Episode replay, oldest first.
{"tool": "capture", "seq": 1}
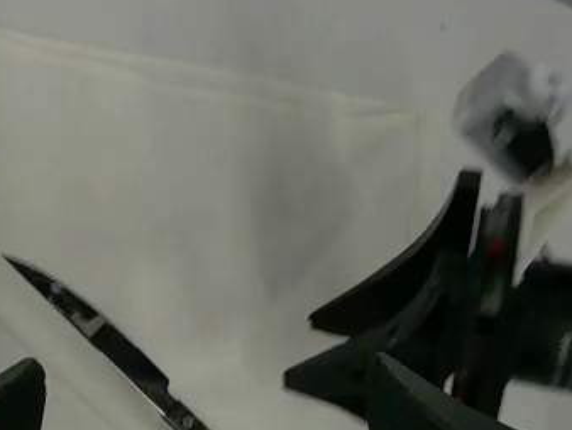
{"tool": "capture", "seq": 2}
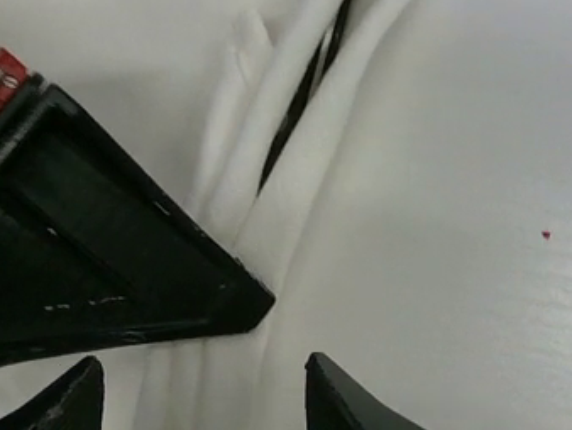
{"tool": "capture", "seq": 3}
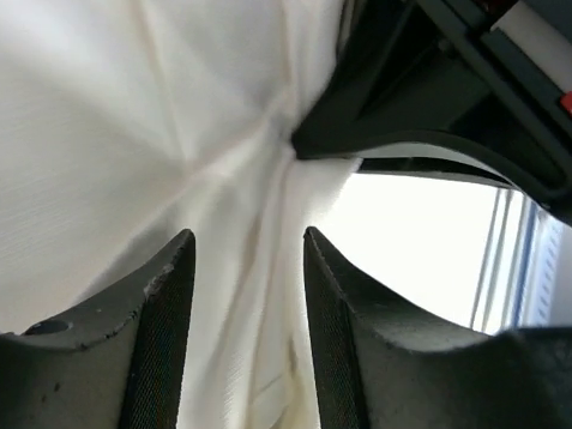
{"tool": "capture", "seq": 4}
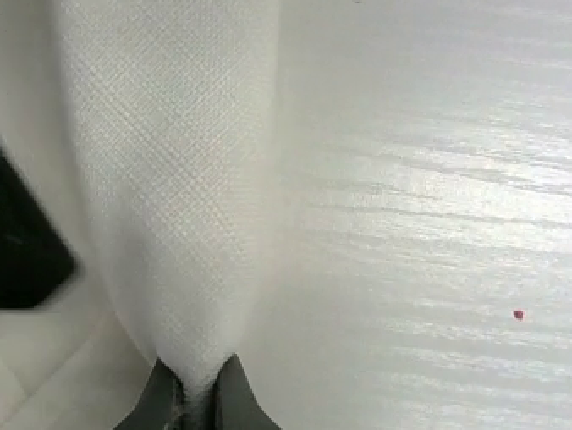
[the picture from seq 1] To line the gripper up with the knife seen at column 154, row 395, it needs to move 2.6 cm left.
